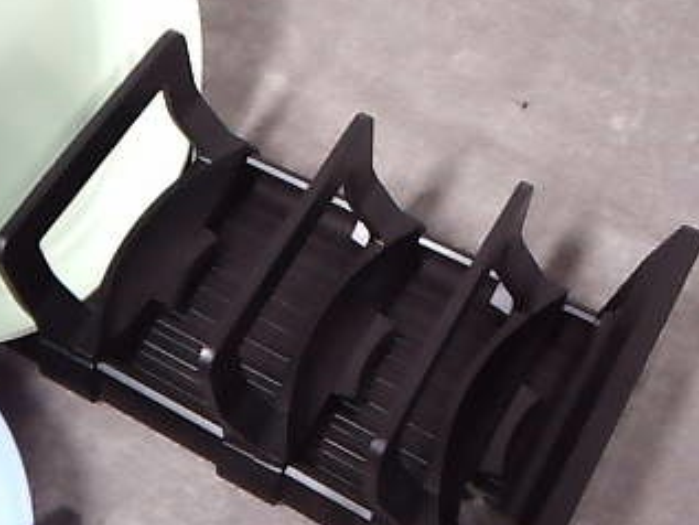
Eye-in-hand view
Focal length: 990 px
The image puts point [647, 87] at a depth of 44.1 cm.
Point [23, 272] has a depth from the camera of 31.3 cm.
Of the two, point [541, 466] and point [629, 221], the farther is point [629, 221].
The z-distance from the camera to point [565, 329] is 36.2 cm.
